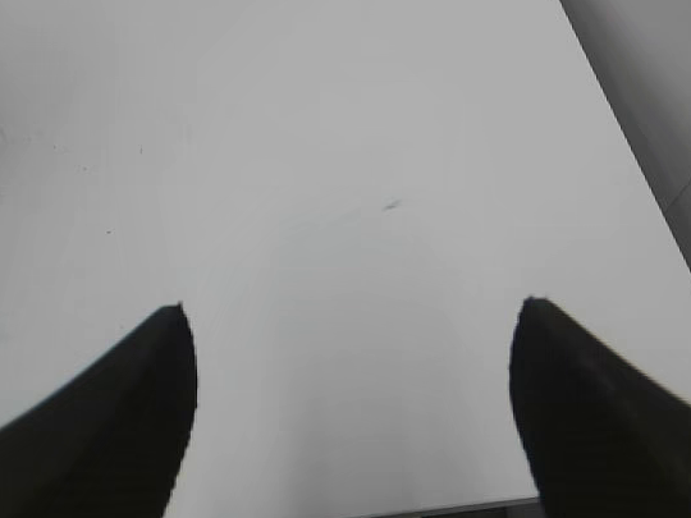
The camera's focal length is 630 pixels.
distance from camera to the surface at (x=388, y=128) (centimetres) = 42.5
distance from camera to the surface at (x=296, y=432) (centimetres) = 32.5
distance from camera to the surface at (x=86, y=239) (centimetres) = 38.0
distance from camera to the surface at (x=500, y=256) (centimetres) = 37.7
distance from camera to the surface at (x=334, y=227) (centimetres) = 38.6
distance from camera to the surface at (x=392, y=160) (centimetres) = 41.2
